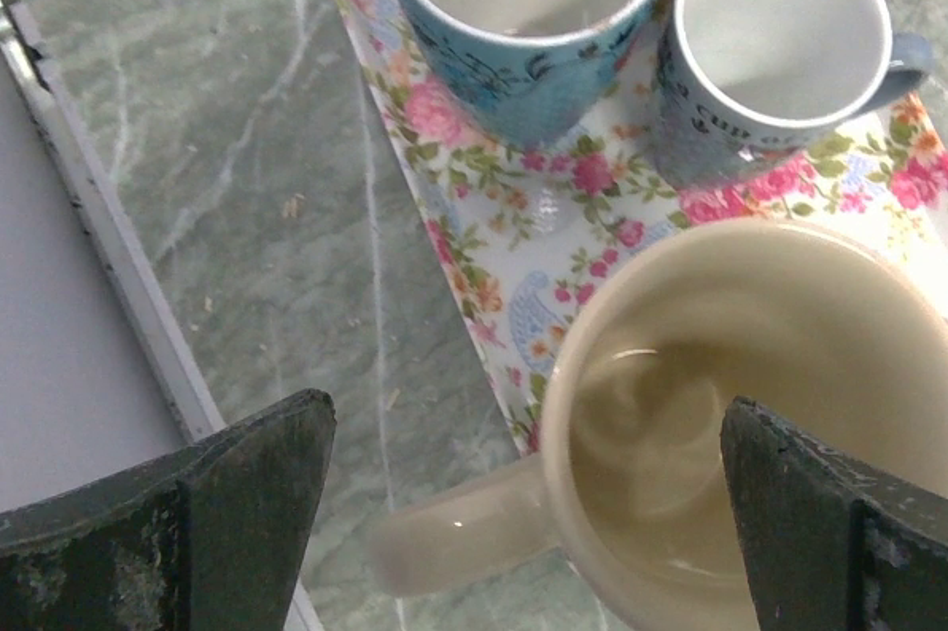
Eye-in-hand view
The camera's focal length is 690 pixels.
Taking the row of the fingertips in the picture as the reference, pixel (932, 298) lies above it.
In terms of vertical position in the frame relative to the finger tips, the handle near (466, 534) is further down.
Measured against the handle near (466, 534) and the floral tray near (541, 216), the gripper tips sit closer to the handle.
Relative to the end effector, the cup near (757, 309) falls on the right.
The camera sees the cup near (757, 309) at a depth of 19 cm.
